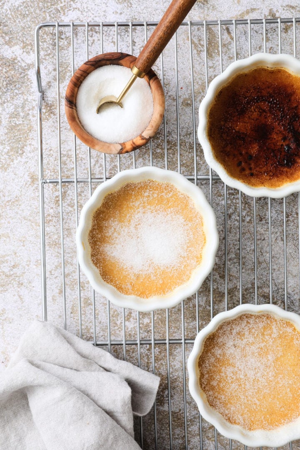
Quick check: width of the white ceramic ramekin at 197,272? A rough figure will do. Reply in plain English.
Answer:
The white ceramic ramekin at 197,272: about 4 in.
From this photo, how wide is the olive wood bowl at 74,117? A rough figure will do. Reply in plain English.
Answer:
3 in wide.
distance camera the olive wood bowl at 74,117
A rough figure will do. Reply in plain English.
Answer:
The depth is 20 in.
